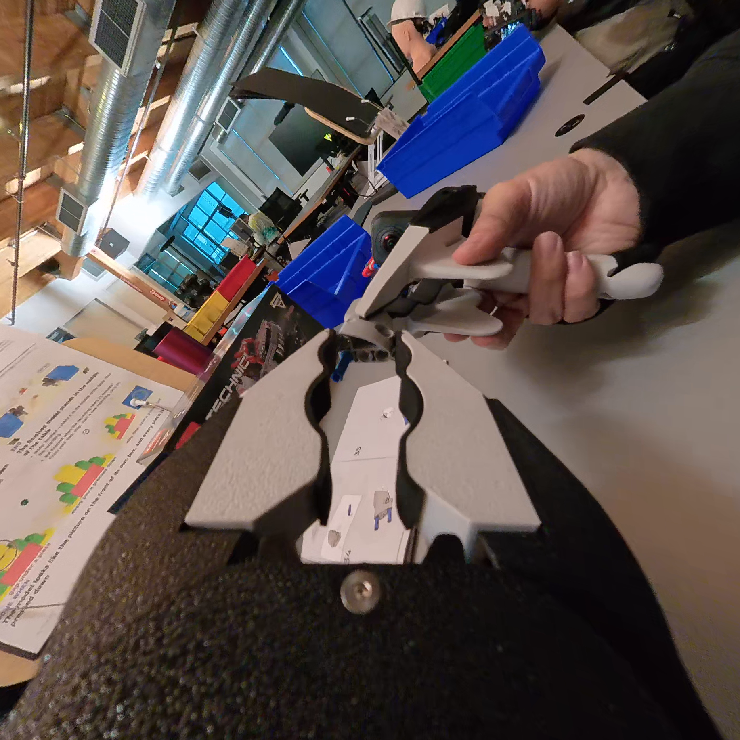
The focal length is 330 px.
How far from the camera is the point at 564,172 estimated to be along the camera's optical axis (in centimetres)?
18.1

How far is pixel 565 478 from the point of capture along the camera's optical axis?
0.241 feet

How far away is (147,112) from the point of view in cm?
450.6

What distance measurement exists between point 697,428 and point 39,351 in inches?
25.86

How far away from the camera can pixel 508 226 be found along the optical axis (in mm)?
167

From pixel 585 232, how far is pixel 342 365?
271 millimetres

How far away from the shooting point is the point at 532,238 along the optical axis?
7.49 inches

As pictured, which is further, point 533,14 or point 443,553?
point 533,14

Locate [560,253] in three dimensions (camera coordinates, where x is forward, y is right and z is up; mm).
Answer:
(176, 102, 63)

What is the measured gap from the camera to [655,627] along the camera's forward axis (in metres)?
0.05

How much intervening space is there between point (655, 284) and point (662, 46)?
44.21 inches

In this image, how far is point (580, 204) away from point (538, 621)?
0.692ft

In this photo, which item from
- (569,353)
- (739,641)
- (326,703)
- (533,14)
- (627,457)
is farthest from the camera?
(533,14)

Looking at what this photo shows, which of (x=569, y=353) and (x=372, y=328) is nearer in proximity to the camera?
(x=372, y=328)

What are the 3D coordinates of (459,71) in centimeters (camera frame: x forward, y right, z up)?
(123.1, 33.8, 112.9)

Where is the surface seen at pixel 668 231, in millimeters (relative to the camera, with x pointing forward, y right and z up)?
(188, 169, 79)

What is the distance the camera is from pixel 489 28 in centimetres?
100.8

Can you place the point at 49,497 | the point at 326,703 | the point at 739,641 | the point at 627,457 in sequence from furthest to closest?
the point at 49,497 > the point at 627,457 > the point at 739,641 > the point at 326,703

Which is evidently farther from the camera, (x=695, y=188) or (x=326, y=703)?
(x=695, y=188)

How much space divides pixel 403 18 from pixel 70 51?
3.48 meters

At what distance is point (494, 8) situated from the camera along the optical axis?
3.169 feet

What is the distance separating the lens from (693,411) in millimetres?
166

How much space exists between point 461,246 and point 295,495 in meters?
0.15
